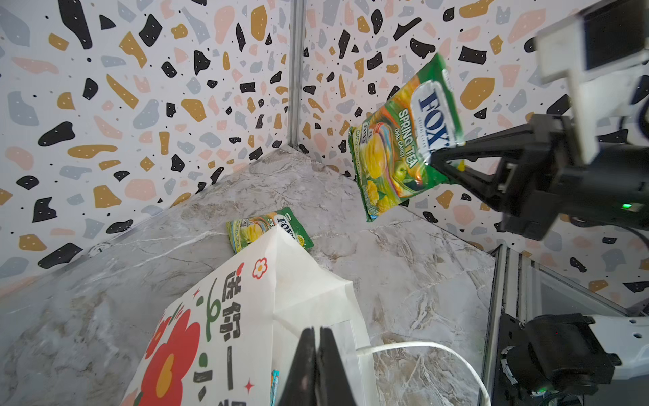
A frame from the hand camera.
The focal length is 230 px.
**How much farther off is the point at (345,174) than the point at (67,315)?**
approx. 443 millimeters

**In three-dimensional space, how far apart are the point at (67,315) and the point at (219,99)?**
approx. 495 millimeters

**Depth-wise, how much farther is the point at (298,123) than the point at (219,99)?**
approx. 258 millimeters

**How far are the point at (71,81) and the point at (127,29) from each other?**
approx. 116 millimeters

**I'm wondering how far the point at (298,123) is from the point at (396,100).**
approx. 604 millimeters

**Camera distance of the point at (396,100)?**
approx. 269 millimeters

**The point at (127,29) — depth?**
approx. 374 millimeters

**Camera distance of the point at (71,81)?**
approx. 350 millimeters

